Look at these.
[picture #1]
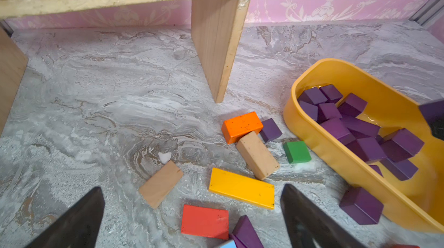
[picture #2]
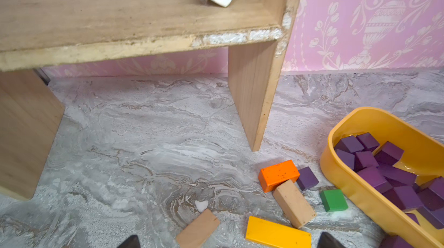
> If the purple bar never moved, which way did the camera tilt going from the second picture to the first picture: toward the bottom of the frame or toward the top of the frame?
toward the bottom of the frame
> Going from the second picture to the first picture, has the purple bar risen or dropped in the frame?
risen
